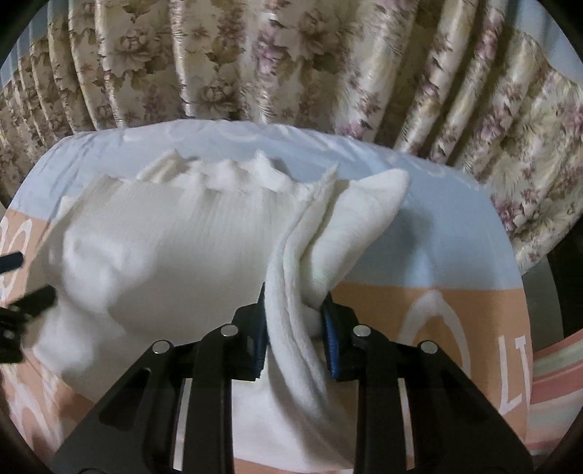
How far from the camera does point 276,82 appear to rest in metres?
0.376

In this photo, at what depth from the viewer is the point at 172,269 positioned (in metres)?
0.177

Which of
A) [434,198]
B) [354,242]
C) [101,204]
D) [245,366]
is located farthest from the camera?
[434,198]

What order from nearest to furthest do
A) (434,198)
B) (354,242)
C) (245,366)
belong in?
(245,366), (354,242), (434,198)

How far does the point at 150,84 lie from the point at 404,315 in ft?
2.422

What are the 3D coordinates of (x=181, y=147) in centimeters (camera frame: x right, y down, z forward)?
(-16.0, -12.4, 28.2)

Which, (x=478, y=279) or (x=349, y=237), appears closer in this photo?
(x=349, y=237)

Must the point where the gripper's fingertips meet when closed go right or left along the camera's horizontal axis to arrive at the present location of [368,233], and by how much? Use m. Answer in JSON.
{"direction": "right", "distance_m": 0.046}

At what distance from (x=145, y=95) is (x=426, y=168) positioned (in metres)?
0.699

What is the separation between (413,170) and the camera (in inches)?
11.69

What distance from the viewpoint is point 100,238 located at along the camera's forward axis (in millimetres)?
181

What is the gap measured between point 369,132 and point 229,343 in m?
0.501

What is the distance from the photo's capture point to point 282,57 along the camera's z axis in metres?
0.330

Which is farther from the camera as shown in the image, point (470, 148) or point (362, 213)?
point (470, 148)

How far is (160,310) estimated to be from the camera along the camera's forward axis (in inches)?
6.13

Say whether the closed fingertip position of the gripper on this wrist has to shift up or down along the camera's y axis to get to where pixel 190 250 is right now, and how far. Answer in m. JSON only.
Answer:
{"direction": "up", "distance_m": 0.021}

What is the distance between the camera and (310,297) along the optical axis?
101 mm

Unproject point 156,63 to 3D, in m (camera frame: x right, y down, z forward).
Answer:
(-0.368, -0.461, 0.393)

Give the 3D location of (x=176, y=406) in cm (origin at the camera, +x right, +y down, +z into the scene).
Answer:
(-3.4, 5.1, 4.5)

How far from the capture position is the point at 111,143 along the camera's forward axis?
0.286m

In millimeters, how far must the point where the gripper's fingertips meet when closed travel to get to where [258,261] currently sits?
70

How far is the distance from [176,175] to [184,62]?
366mm

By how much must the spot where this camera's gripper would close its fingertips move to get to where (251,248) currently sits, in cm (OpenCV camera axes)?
(-3.6, -2.3, 6.9)

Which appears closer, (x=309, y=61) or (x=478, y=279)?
(x=478, y=279)

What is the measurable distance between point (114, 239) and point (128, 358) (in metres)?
0.124

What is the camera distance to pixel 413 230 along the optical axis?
23.1 centimetres

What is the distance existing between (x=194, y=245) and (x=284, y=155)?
6.49 inches
